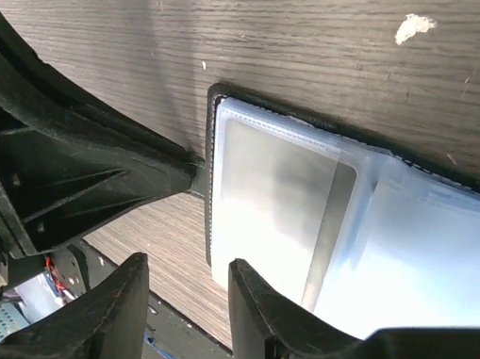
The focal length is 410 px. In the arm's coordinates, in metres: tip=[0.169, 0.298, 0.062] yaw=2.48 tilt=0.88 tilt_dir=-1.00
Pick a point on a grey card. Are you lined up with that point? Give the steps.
Grey card: pixel (270, 201)
Spot straight below the gripper: (259, 224)
Error right in the picture ≈ 0.005 m
Error up in the picture ≈ 0.014 m
Picture right, in the arm's axes = (cos(yaw), sin(yaw)) = (cos(2.48), sin(2.48)) = (-0.789, 0.614)
Picture up, in the arm's axes = (-sin(yaw), cos(yaw)) = (-0.614, -0.789)
Move = error right * picture right + error up * picture up = 0.005 * (-0.789, 0.614) + 0.014 * (-0.614, -0.789) = (-0.013, -0.008) m
Target = tip + move = (0.169, 0.298) + (-0.013, -0.008) = (0.156, 0.290) m
Length of the move = sqrt((-0.013)^2 + (-0.008)^2) = 0.015 m
Lined up (within 0.02 m)? 0.015 < 0.02, so yes
